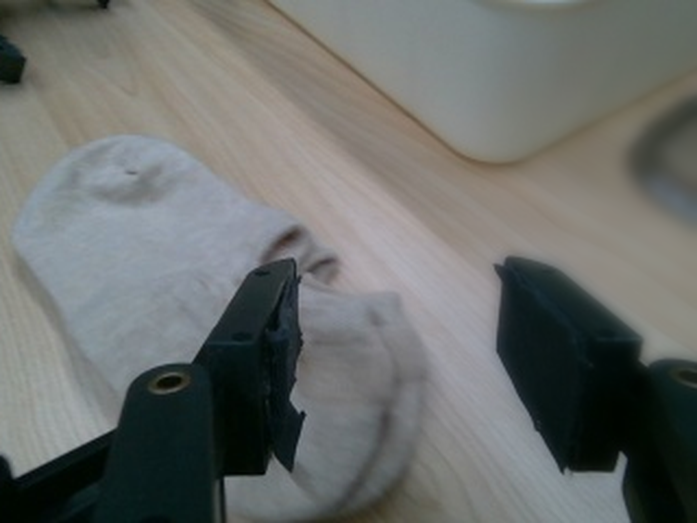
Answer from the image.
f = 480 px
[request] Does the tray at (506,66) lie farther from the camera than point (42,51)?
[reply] nope
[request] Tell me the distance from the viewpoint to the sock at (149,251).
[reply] 19.2 cm
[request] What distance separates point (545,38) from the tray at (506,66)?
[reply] 1.6 cm
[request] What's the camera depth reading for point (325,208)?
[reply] 20.3 cm
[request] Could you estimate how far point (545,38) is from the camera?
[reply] 16.1 cm
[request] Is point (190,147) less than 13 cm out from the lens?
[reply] nope
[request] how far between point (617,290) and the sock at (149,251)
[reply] 18.2 cm
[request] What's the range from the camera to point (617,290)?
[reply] 17.3 cm
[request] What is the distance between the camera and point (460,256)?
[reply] 18.5 cm
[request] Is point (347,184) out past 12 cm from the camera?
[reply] yep
